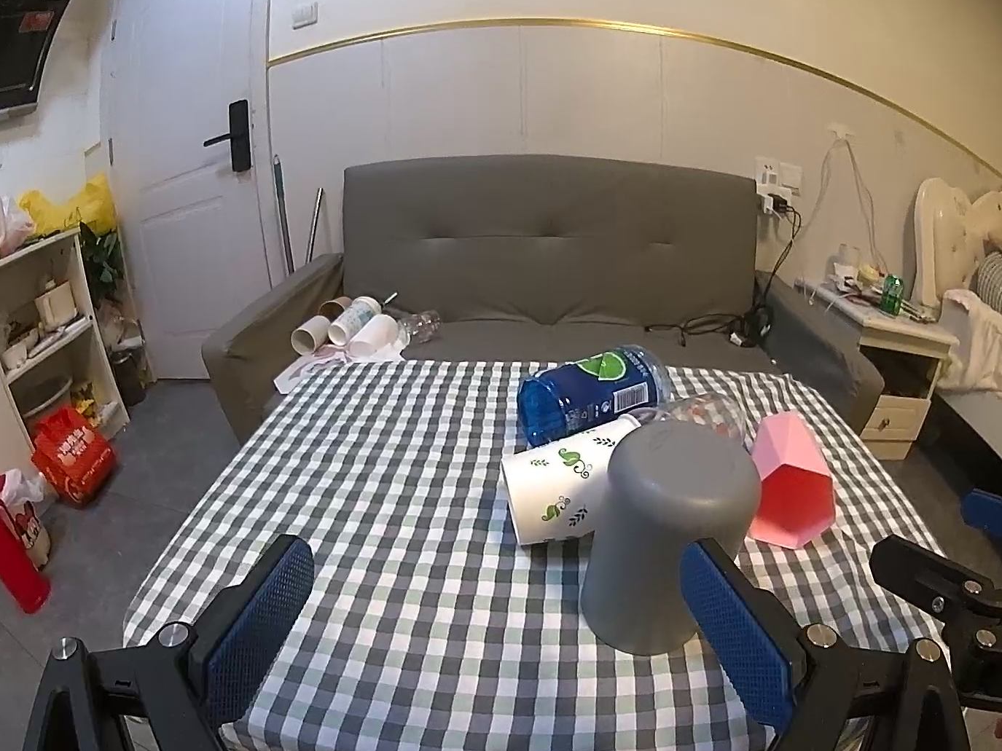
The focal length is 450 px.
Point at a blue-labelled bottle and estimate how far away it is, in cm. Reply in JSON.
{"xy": [570, 398], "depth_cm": 29.8}
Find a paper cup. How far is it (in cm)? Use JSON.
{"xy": [307, 336], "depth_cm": 101.8}
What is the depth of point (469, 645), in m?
0.204
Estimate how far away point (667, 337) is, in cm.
106.7
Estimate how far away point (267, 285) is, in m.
1.376
